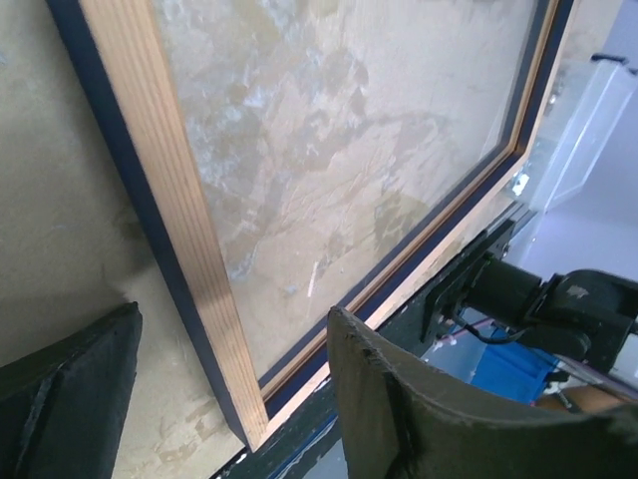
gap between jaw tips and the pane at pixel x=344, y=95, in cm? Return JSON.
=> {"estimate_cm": 10.3}
